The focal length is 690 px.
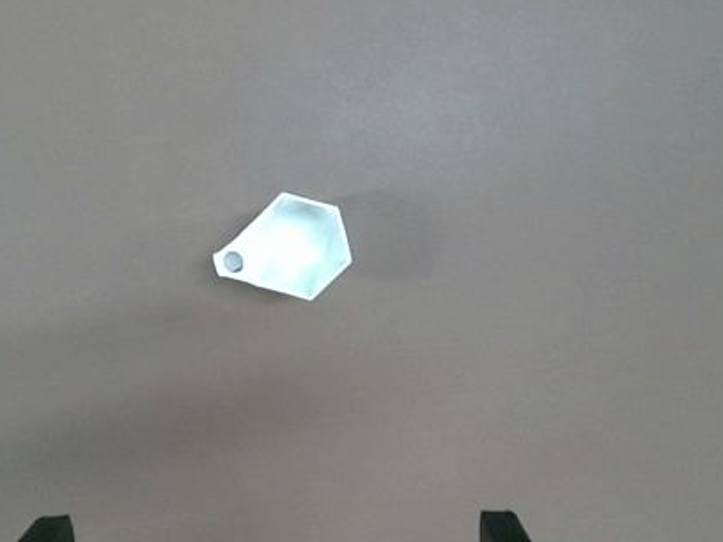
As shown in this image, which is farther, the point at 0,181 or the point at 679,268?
the point at 679,268

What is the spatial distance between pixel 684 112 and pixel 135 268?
0.521m

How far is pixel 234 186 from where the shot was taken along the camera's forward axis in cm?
62.3

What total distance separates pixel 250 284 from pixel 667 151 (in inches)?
15.74

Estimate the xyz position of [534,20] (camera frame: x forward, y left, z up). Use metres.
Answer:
(0.615, -0.152, 0.222)

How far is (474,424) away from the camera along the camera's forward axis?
2.181ft

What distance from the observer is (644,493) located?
0.682 meters

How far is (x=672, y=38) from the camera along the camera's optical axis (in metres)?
0.623

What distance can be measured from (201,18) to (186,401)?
35.3 centimetres

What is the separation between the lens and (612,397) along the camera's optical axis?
0.667 meters

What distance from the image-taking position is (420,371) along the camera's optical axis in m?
0.656

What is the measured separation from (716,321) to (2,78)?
2.285 ft

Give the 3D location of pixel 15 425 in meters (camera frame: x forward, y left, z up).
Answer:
(0.642, 0.335, -0.150)

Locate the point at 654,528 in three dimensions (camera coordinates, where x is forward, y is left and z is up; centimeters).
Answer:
(68.8, -28.9, -25.5)

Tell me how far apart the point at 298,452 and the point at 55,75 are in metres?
0.416

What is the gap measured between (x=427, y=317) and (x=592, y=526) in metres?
0.269

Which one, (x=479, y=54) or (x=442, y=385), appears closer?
(x=479, y=54)

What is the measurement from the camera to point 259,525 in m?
0.669

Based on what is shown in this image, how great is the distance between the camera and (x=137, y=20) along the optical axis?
0.598m

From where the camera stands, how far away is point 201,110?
612 mm

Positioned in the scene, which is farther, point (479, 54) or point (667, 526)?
point (667, 526)
